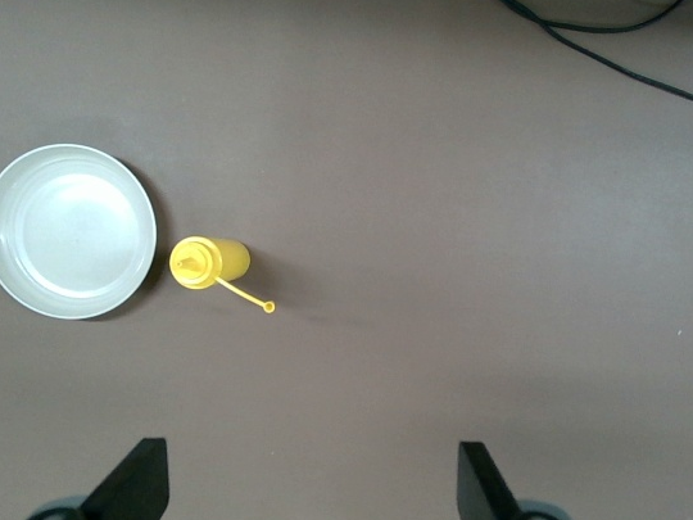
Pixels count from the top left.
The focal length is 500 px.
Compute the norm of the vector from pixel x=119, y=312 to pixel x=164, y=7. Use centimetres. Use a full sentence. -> A string stretched from pixel x=119, y=312 to pixel x=164, y=7 would measure 36.2cm.
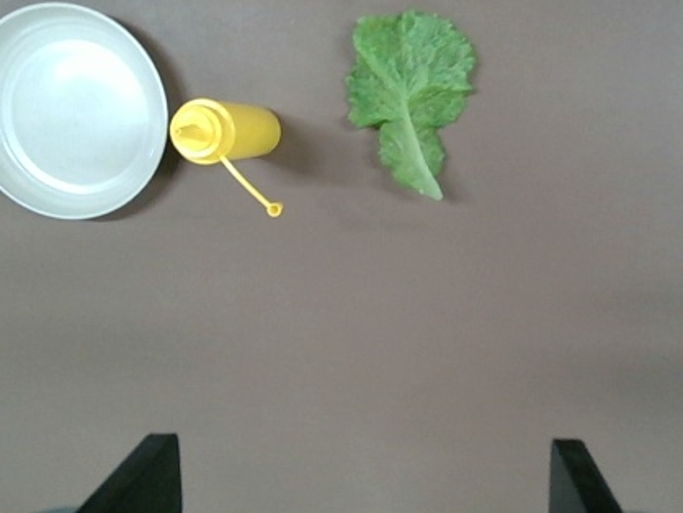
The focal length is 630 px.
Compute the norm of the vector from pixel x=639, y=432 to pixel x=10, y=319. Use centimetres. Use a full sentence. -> A string stretched from pixel x=639, y=432 to pixel x=10, y=319 would measure 65.0cm.
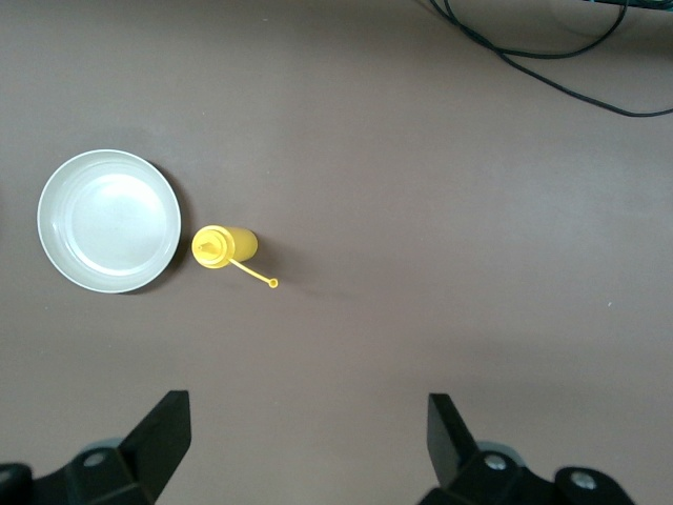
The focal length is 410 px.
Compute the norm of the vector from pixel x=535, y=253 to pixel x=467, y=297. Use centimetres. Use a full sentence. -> A string stretched from pixel x=535, y=253 to pixel x=467, y=297 would measure 11.9cm.
